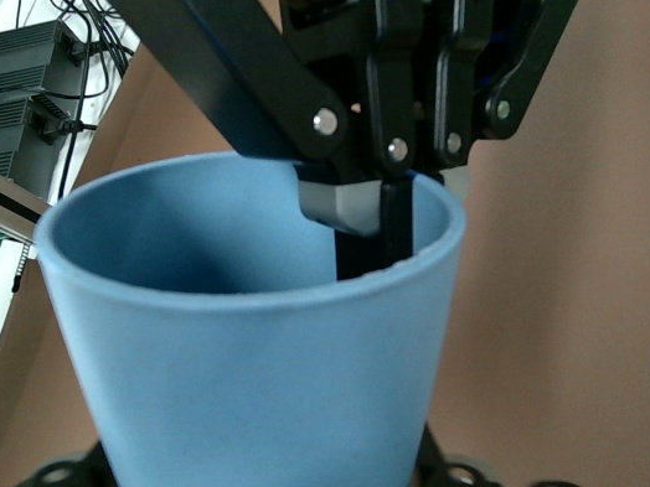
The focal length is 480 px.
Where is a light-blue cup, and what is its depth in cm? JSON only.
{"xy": [258, 387], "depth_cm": 8.2}
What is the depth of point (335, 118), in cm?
10.7
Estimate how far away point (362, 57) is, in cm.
11.1
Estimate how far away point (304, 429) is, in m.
0.088
